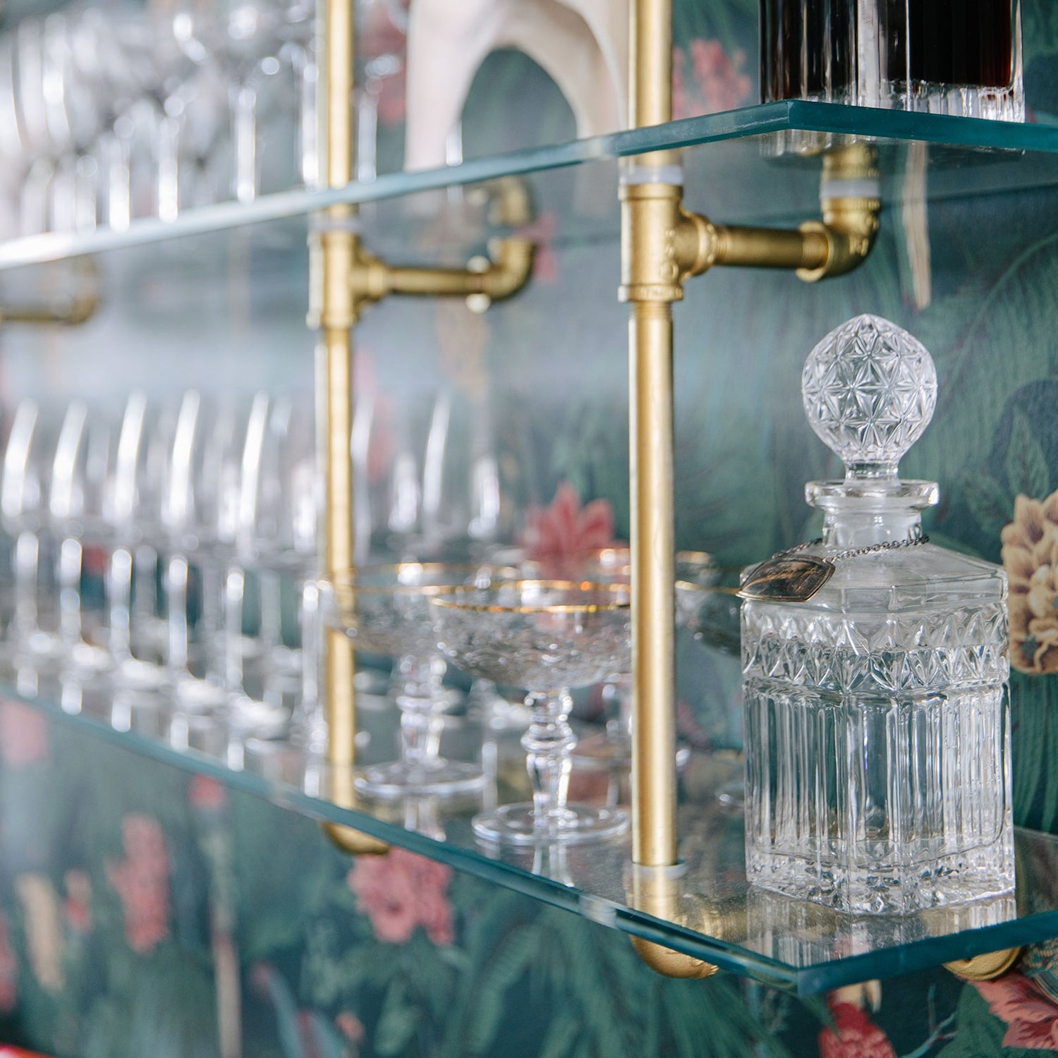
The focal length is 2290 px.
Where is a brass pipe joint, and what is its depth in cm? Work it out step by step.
Location: (715, 245)
Endpoints: (622, 255), (880, 209)
Span in the image = sqrt((880 - 622)**2 + (255 - 209)**2) = 262 px
Real span ~ 11.0 cm
Distance = focal length * real span / span in the image = 2290 * 11.0 / 262 = 96.1 cm
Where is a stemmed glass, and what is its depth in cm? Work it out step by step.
Location: (275, 558)
Endpoints: (262, 732), (281, 399)
Span in the image = sqrt((281 - 262)**2 + (732 - 399)**2) = 334 px
Real span ~ 21.2 cm
Distance = focal length * real span / span in the image = 2290 * 21.2 / 334 = 145.4 cm
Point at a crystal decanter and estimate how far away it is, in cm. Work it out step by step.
Location: (877, 666)
Endpoints: (865, 315), (882, 908)
Span in the image = sqrt((882 - 865)**2 + (908 - 315)**2) = 593 px
Real span ~ 23.5 cm
Distance = focal length * real span / span in the image = 2290 * 23.5 / 593 = 90.8 cm
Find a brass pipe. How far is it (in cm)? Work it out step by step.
Location: (654, 584)
Endpoints: (649, 305), (654, 863)
Span in the image = sqrt((654 - 649)**2 + (863 - 305)**2) = 558 px
Real span ~ 23.1 cm
Distance = focal length * real span / span in the image = 2290 * 23.1 / 558 = 94.8 cm
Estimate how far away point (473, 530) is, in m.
1.368
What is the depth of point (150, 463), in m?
1.591
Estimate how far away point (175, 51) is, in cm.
140.3
